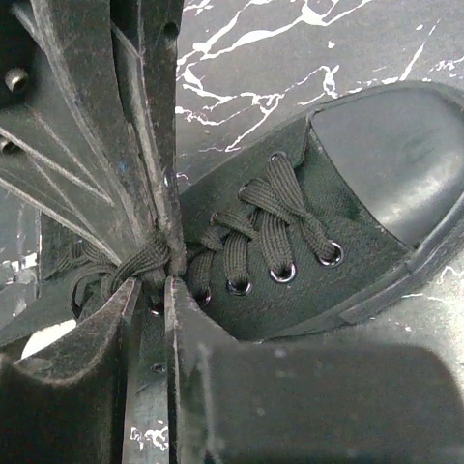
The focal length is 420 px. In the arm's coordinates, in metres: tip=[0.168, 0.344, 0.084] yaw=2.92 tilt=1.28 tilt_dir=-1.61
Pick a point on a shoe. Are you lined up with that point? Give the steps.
Shoe: pixel (367, 198)
Where the gripper would land if lowered straight down: (151, 285)
Gap right in the picture ≈ 0.073 m
Gap up in the picture ≈ 0.026 m
Picture right, in the arm's axes = (cos(yaw), sin(yaw)) = (cos(2.92), sin(2.92)) = (-0.976, 0.220)
Picture up, in the arm's axes = (-sin(yaw), cos(yaw)) = (-0.220, -0.976)
Move = gap right × picture right + gap up × picture up = 0.073 × (-0.976, 0.220) + 0.026 × (-0.220, -0.976) = (-0.077, -0.009) m
New position = tip + move = (0.168, 0.344) + (-0.077, -0.009) = (0.091, 0.335) m
Length of the move = √((-0.077)² + (-0.009)²) = 0.078 m
Lined up (within 0.02 m)? 0.078 ≥ 0.02, so no
